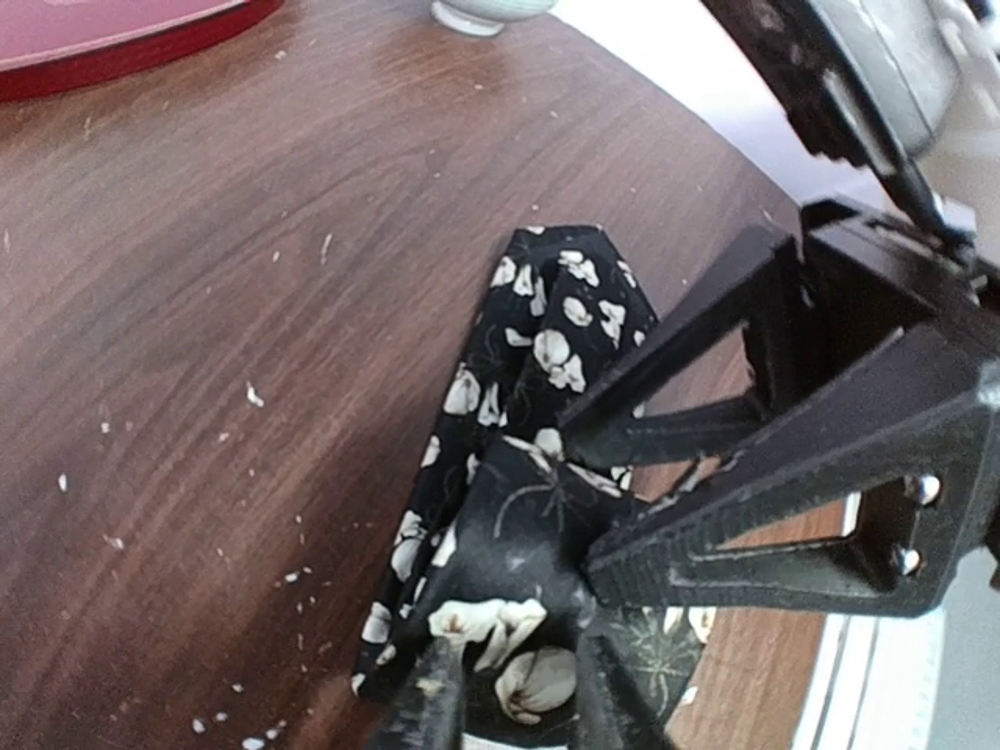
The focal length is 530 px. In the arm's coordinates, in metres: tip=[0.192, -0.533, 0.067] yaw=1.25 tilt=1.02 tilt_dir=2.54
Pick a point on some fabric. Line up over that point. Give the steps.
Fabric: at (502, 516)
Going straight down, the gripper lands at: (519, 658)
Offset right in the picture ≈ -0.008 m
Offset up in the picture ≈ 0.026 m
Picture right, in the arm's axes = (cos(yaw), sin(yaw)) = (cos(1.25), sin(1.25)) = (0.315, 0.949)
Picture up, in the arm's axes = (-sin(yaw), cos(yaw)) = (-0.949, 0.315)
Move = offset right × picture right + offset up × picture up = -0.008 × (0.315, 0.949) + 0.026 × (-0.949, 0.315) = (-0.027, 0.001) m
New position = tip + move = (0.192, -0.533) + (-0.027, 0.001) = (0.165, -0.532) m
Length of the move = √((-0.027)² + 0.001²) = 0.027 m
Lined up already (within 0.02 m)? 0.027 ≥ 0.02, so no
